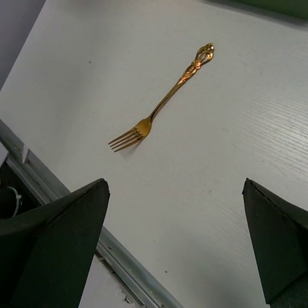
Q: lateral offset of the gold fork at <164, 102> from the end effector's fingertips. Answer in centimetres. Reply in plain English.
The left/right displacement of the gold fork at <164, 102> relative to the tool tip is 2.7 cm left.
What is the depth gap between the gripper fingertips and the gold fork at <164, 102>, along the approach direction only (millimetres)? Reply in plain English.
Moving straight along its axis, the tool tip reaches the level of the gold fork at <164, 102> after 211 mm.
